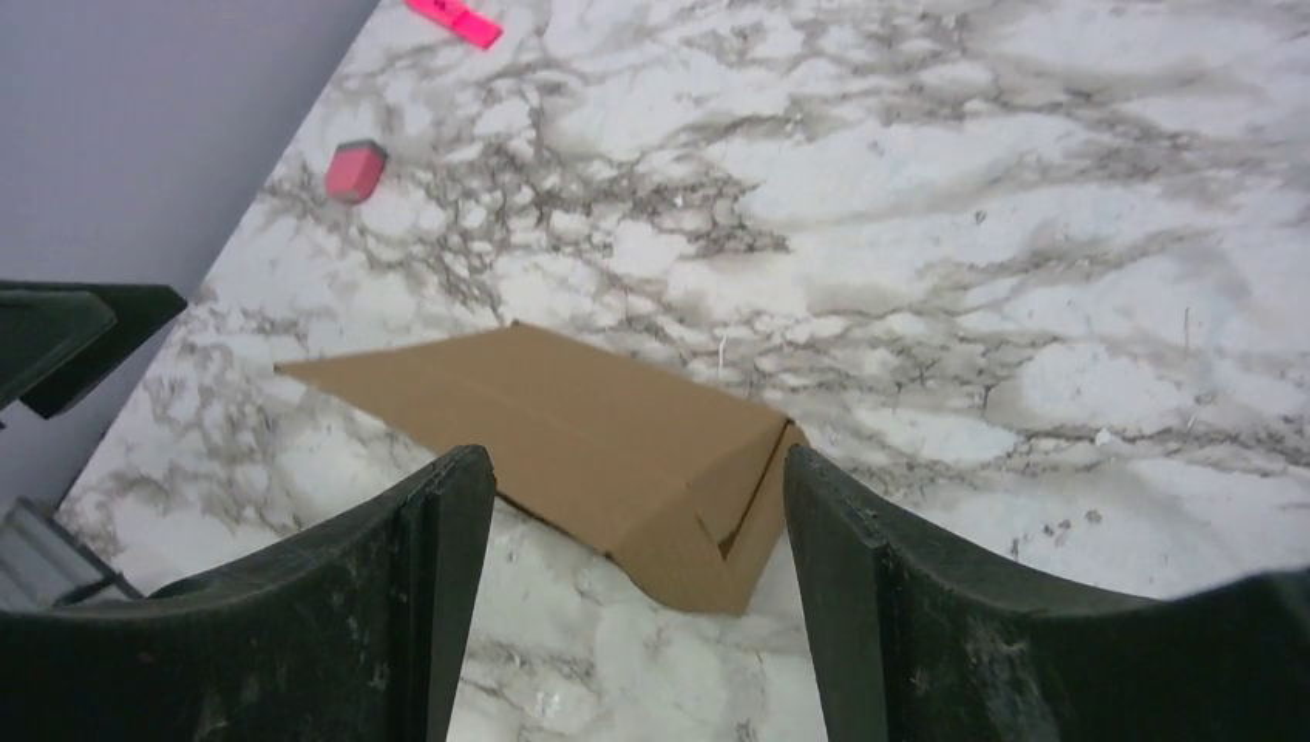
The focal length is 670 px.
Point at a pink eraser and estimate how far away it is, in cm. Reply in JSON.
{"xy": [357, 166], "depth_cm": 57.1}
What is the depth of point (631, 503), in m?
0.229
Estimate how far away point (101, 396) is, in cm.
63.1
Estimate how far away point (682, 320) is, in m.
0.412
